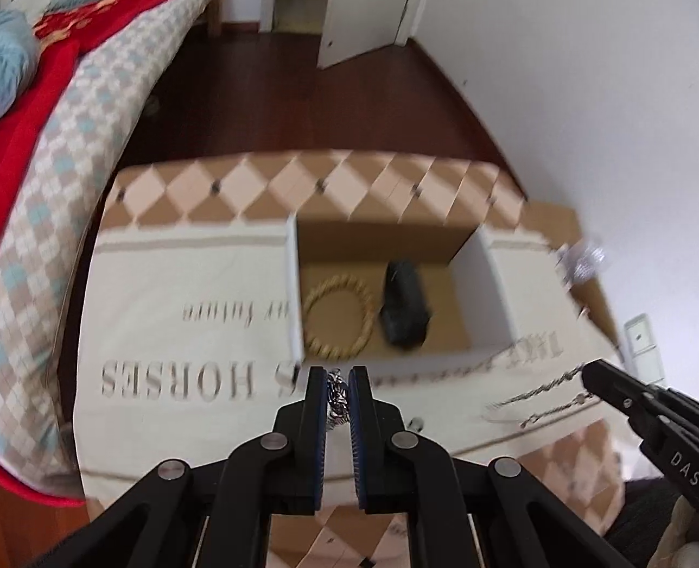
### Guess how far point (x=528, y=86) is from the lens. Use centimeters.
95.1 centimeters.

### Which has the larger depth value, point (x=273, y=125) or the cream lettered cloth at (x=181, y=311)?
Point (x=273, y=125).

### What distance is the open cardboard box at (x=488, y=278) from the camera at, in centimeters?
28.6 centimeters.

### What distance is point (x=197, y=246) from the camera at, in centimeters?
30.7 centimeters.

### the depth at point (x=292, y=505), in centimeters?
6.5 centimeters.

